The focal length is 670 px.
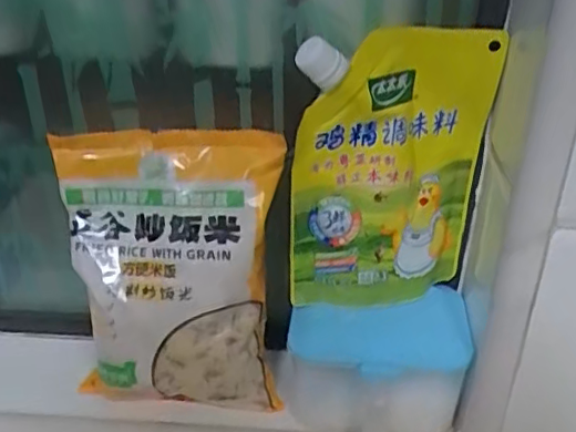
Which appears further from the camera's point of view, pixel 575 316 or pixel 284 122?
pixel 284 122

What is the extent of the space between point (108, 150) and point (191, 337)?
135mm

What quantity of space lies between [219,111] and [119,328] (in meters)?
0.17

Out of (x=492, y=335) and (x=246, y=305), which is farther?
(x=246, y=305)

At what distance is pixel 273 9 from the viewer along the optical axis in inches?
17.64

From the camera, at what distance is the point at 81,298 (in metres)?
0.55

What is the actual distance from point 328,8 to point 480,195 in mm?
161

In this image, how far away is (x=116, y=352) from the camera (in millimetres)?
444

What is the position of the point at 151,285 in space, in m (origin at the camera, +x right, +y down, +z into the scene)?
(-0.087, 0.044, 0.426)

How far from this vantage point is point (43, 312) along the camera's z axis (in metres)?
0.56

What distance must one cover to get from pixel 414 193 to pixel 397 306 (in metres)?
0.08

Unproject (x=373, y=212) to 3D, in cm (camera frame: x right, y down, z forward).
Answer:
(5.3, -0.2, 41.4)

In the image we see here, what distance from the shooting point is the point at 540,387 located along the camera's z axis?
394 mm

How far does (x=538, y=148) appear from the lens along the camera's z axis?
0.32 m

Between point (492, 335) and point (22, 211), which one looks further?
point (22, 211)

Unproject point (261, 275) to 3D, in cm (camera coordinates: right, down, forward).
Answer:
(-1.7, 3.9, 44.2)

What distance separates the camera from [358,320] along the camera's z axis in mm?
441

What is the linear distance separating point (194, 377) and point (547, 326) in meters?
0.22

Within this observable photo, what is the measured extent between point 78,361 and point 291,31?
322mm

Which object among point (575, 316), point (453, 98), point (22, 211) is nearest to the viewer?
point (575, 316)

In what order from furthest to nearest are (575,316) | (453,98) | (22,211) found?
(22,211) → (453,98) → (575,316)

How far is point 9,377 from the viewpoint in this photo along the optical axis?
57.7 cm

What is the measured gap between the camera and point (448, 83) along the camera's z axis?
0.41m
